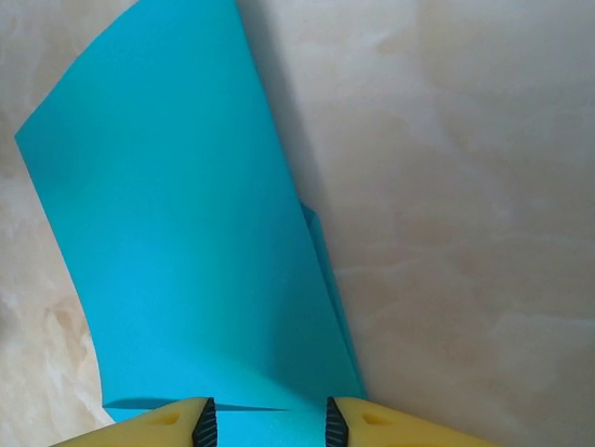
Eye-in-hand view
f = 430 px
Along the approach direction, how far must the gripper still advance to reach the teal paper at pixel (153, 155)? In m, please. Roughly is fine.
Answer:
0.04 metres
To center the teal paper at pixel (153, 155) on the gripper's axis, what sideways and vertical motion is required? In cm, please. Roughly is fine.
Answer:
3 centimetres to the left; 5 centimetres up
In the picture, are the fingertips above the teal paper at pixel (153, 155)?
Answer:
no
